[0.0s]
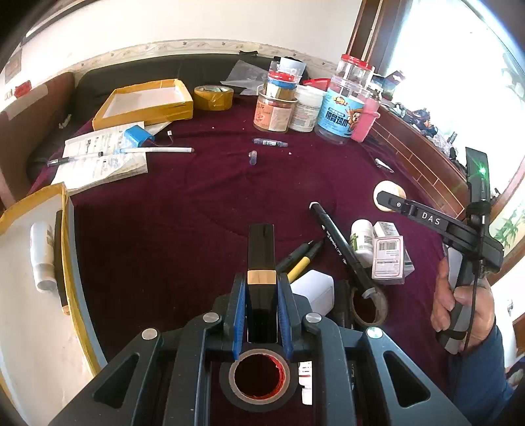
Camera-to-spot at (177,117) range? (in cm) about 36.5 centimeters
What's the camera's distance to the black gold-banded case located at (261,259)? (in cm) about 11.7 centimeters
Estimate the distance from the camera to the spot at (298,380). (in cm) about 11.9 centimeters
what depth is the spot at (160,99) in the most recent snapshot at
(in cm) about 45.5 centimeters
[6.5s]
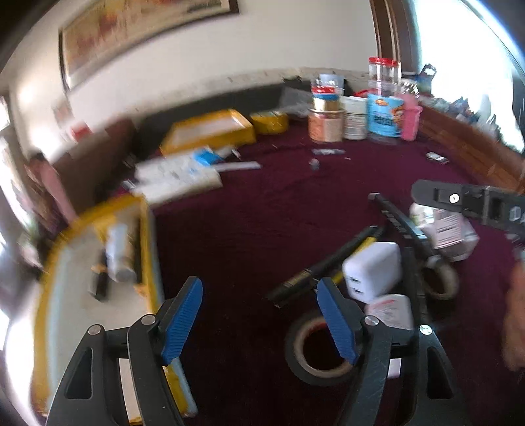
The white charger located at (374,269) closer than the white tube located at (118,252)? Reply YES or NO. YES
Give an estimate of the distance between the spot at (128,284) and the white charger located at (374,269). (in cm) about 25.0 centimeters
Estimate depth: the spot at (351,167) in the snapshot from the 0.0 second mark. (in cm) about 38.2 centimeters
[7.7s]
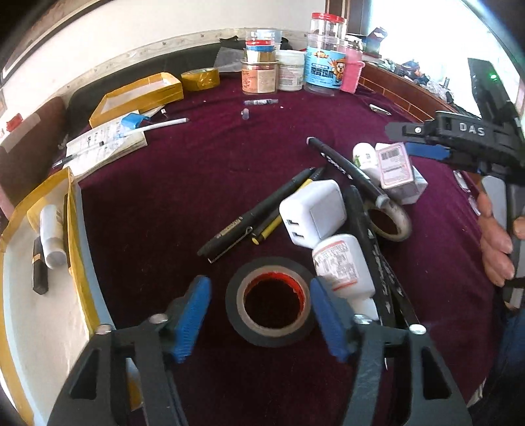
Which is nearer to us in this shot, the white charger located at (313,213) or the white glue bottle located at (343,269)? the white glue bottle
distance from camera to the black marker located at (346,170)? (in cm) about 19.0 centimeters
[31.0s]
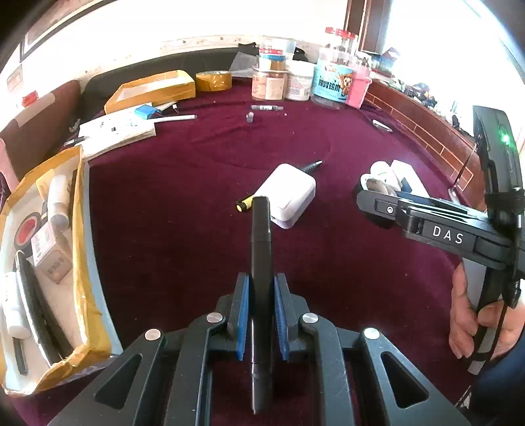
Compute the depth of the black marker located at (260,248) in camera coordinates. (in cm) about 11.8 centimeters
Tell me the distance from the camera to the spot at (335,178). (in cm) about 23.9 centimeters
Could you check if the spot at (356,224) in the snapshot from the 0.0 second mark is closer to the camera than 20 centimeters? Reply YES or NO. NO
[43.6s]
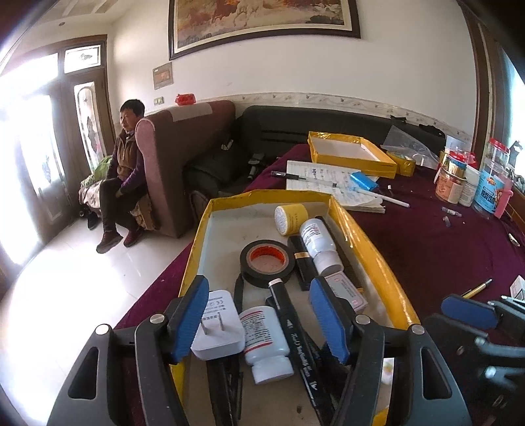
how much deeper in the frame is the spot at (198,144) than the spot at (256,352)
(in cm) about 120.1 centimeters
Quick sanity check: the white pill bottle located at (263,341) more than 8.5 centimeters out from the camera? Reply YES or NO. YES
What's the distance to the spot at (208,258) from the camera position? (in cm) about 23.4 centimeters
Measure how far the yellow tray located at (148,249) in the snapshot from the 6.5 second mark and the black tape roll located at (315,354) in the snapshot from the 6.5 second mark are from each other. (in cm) about 17.9 centimeters
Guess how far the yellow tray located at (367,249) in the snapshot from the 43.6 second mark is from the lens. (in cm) about 19.9 centimeters
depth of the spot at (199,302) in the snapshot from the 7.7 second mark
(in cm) about 9.6 centimeters
